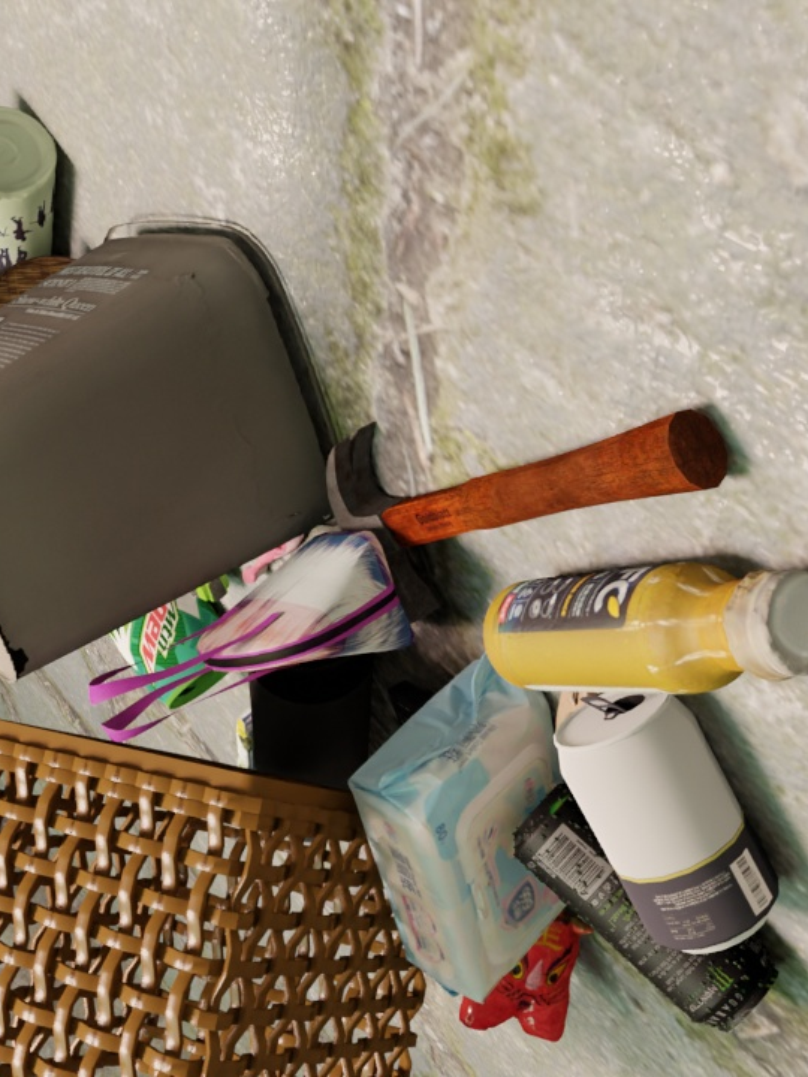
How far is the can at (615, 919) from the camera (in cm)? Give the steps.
Opposite edges: (528, 817), (755, 1006)
Actual size ≈ 14.9 cm
Size in pixels = √((755 - 528)² + (1006 - 817)²) = 295 px
Focal length ≈ 1370 px
Distance = focal length · actual size / size in pixels = 1370 · 14.9 / 295 = 69.2 cm
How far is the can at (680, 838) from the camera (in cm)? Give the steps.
Opposite edges: (592, 692), (731, 947)
Actual size ≈ 13.3 cm
Size in pixels = √((731 - 592)² + (947 - 692)²) = 290 px
Distance = focal length · actual size / size in pixels = 1370 · 13.3 / 290 = 62.8 cm
